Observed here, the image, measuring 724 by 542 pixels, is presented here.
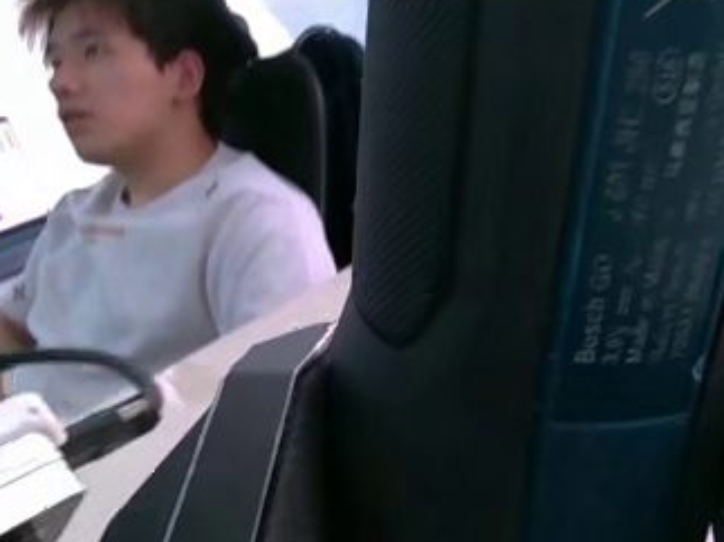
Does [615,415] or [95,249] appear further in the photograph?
[95,249]

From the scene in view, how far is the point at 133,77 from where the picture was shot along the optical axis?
0.964 metres

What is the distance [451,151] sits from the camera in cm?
6.4

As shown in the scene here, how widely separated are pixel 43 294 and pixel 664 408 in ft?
3.612

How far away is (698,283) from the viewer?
0.064 meters

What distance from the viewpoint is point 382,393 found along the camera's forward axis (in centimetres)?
7.4

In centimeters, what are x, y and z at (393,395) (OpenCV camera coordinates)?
(0.3, 1.0, 7.3)

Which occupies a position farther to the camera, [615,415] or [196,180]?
[196,180]

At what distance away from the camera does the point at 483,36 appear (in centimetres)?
6.1

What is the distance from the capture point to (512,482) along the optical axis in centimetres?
7.0

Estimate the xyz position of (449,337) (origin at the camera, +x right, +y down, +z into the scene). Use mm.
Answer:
(7, 5, 68)

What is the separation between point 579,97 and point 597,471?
0.030m

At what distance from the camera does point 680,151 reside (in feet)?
0.198

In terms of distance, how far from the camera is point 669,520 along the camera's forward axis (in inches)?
2.85

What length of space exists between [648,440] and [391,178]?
29 mm

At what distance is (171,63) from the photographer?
974 millimetres

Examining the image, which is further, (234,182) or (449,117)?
(234,182)

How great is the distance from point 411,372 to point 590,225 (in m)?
0.019

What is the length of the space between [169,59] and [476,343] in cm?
96.0

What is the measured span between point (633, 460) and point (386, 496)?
0.022 meters

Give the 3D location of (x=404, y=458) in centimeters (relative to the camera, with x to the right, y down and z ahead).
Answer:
(0.4, 1.6, 7.4)
